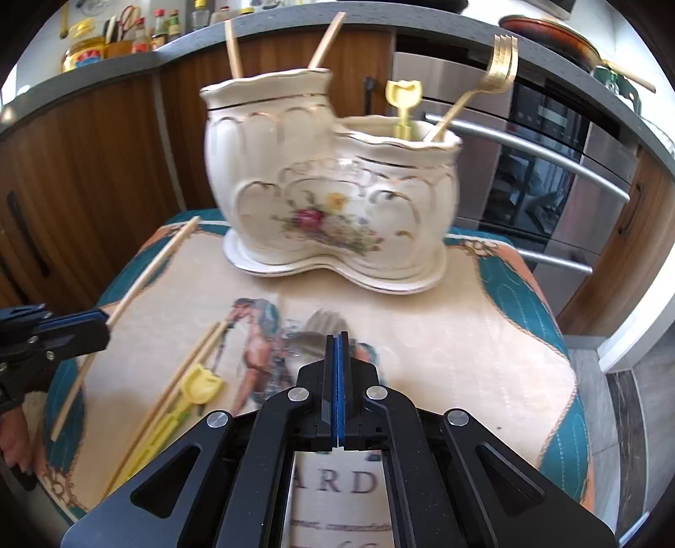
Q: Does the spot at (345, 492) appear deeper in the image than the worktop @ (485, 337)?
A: no
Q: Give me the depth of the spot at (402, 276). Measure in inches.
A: Roughly 7 inches from the viewpoint.
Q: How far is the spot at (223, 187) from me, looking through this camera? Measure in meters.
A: About 0.14 meters from the camera.
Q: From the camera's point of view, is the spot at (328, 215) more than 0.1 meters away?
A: yes
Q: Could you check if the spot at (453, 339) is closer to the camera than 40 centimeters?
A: yes
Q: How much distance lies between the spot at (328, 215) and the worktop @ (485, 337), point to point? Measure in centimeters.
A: ~14 centimeters
